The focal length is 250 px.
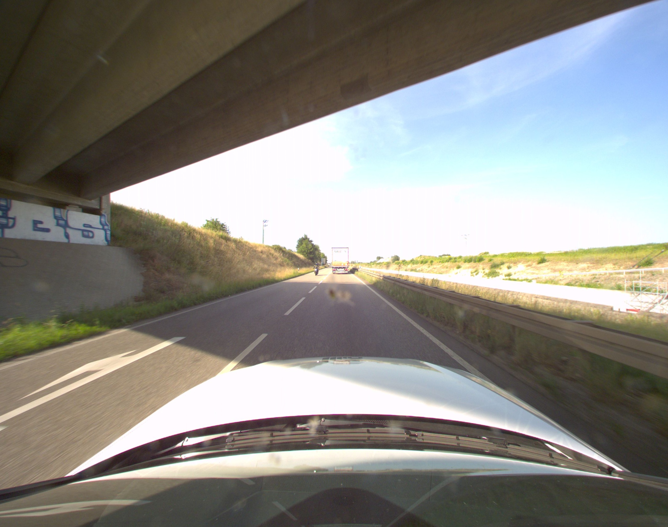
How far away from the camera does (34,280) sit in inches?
326

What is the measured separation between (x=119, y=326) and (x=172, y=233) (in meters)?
17.2

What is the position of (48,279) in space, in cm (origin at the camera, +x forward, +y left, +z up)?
(872, 1012, -59)

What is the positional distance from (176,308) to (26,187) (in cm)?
1009

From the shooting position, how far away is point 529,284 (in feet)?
135

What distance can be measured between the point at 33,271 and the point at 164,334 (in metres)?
7.25

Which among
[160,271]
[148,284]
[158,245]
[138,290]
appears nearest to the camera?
[138,290]

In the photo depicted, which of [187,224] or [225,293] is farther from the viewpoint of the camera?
[187,224]

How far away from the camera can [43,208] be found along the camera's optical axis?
38.9ft

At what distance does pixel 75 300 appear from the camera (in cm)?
870

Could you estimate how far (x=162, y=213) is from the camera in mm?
22971

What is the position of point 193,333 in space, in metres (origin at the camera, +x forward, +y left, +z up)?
(5.71, 3.32, -1.60)

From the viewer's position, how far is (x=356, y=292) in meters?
13.7

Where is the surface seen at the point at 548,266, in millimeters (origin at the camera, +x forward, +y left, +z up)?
(60380, -50738, -1201)

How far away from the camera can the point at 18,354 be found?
4457 millimetres

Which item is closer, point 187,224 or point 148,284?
point 148,284

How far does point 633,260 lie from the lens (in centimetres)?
4525

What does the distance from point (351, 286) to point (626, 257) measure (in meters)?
61.8

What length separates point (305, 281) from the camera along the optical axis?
75.1 feet

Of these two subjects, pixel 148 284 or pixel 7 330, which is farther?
pixel 148 284

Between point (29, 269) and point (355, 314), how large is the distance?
11210 millimetres

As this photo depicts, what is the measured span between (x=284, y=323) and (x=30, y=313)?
7527 mm

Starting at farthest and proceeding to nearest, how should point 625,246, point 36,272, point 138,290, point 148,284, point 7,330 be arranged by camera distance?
point 625,246 > point 148,284 > point 138,290 > point 36,272 > point 7,330
